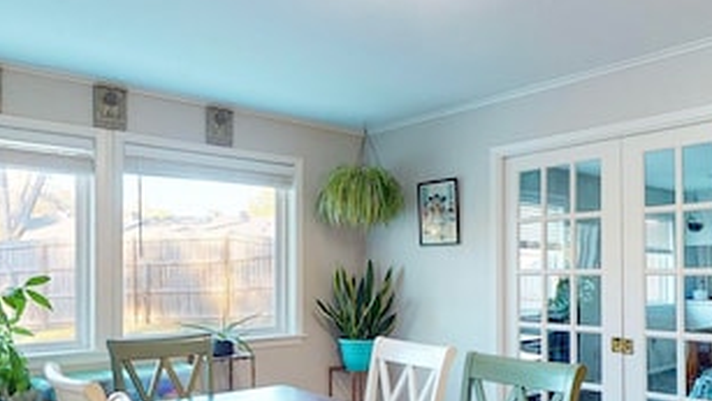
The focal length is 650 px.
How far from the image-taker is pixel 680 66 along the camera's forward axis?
302cm

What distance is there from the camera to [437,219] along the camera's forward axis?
13.5 ft

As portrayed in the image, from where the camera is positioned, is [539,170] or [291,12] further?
[539,170]

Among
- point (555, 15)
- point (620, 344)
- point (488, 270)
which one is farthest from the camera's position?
point (488, 270)

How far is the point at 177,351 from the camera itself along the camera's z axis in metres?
2.63

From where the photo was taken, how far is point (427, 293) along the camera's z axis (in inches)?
164

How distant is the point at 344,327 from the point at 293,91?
1605mm

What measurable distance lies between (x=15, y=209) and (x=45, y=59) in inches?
30.6

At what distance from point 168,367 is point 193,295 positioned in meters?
1.35

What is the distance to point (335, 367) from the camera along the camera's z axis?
438 cm

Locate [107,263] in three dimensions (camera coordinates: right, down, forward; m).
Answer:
(-1.35, 0.35, 3.53)

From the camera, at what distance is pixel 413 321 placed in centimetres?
425

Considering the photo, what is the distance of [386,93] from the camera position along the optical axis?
150 inches

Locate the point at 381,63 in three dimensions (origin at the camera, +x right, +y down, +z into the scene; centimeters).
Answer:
(13, -66, 327)

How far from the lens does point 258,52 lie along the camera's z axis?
310 centimetres

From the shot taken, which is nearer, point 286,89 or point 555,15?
point 555,15

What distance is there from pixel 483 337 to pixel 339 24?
2.01 meters

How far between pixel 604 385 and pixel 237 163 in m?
2.49

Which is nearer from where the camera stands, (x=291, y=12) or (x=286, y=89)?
(x=291, y=12)

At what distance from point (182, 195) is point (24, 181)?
0.86 meters

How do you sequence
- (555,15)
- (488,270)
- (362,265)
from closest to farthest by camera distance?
(555,15) → (488,270) → (362,265)

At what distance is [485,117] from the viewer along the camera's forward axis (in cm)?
391

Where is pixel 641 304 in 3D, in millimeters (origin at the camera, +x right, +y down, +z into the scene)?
(1406, 520, 3132)
